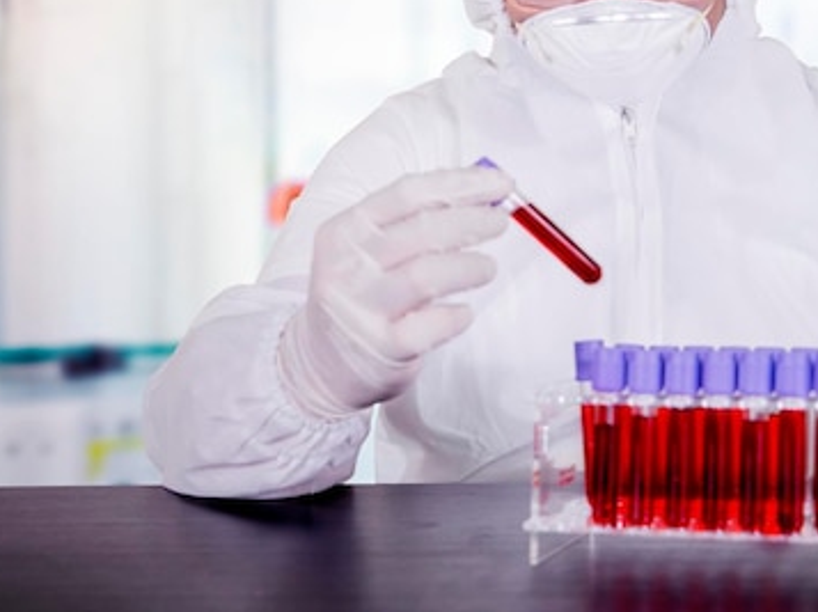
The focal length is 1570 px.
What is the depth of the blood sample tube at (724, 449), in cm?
97.3
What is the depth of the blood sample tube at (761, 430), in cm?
97.0
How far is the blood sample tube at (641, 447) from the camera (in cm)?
97.9
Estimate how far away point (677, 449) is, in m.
0.98
